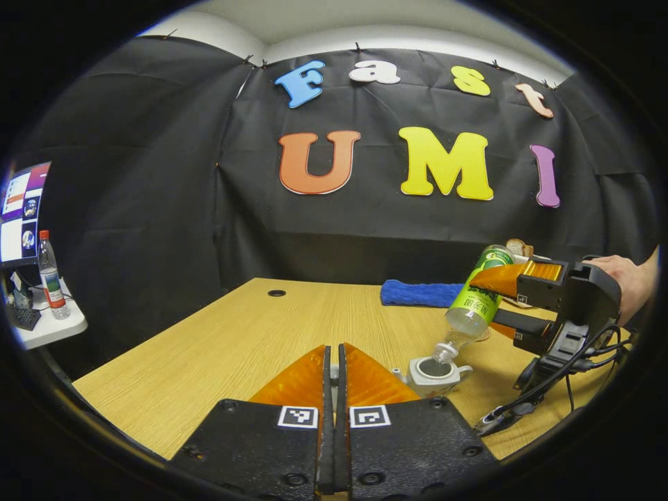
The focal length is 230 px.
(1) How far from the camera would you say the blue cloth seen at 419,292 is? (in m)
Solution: 0.60 meters
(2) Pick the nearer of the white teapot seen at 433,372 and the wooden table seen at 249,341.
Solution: the white teapot
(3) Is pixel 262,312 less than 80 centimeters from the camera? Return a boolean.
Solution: true
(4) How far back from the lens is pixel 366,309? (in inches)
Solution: 21 inches
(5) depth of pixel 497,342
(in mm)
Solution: 315 millimeters
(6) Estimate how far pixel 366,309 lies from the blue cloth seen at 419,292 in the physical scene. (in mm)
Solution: 179 millimeters
